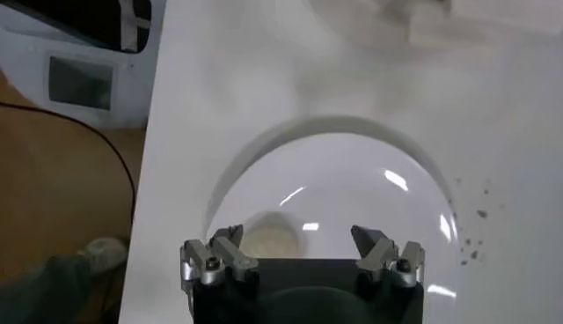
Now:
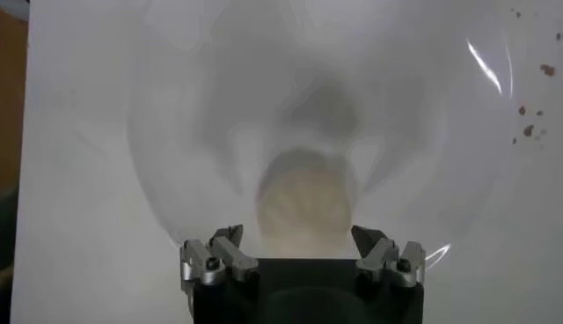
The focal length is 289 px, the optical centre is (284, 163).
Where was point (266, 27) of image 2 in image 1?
[292, 201]
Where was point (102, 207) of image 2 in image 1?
out of view
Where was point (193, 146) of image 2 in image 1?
hidden
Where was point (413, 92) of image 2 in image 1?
[392, 235]
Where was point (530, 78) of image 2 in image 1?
[470, 220]
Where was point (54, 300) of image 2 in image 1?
out of view
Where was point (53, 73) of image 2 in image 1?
[147, 236]
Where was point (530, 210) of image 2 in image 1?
[483, 311]
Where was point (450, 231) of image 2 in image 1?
out of view
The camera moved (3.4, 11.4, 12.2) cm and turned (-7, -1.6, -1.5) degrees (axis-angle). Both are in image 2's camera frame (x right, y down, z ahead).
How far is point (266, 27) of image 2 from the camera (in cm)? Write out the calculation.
Match in image 1: (292, 201)
Lens distortion: small
Without the rotation = (292, 201) rotated by (7, 1.6, 1.5) degrees = (299, 166)
Disparity in y = 166 - 27 = 139 px
Pixels from centre = 166 - 163 = 3 px
Depth = (focal length × move down - pixels from centre × move ahead) / disparity = (289 × 11.4 - 3 × 12.2) / 139 = (3294.6 - 36.6) / 139 = 3258 / 139 = 23.4 cm
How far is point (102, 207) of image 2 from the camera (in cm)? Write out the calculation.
Match in image 1: out of view, so can't triangulate
Depth by eye ≈ 25.4 cm
